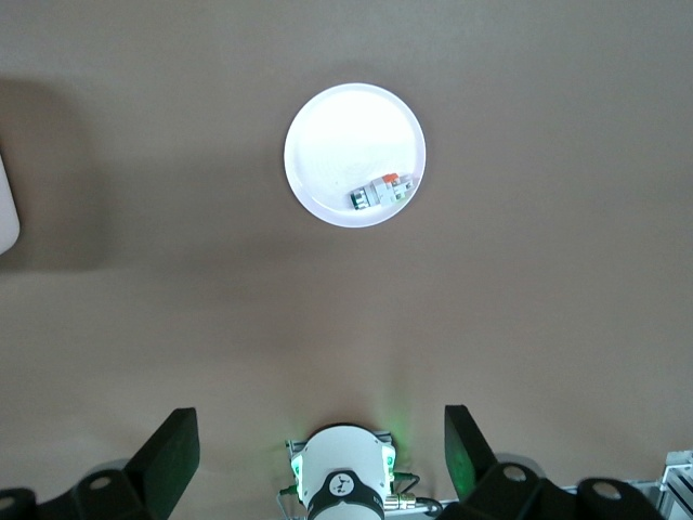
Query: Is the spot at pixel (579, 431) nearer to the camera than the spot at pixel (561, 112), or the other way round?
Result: the spot at pixel (561, 112)
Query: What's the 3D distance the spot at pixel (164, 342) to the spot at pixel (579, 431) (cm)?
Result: about 75.4 cm
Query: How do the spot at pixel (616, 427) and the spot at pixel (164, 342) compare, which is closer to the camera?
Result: the spot at pixel (164, 342)
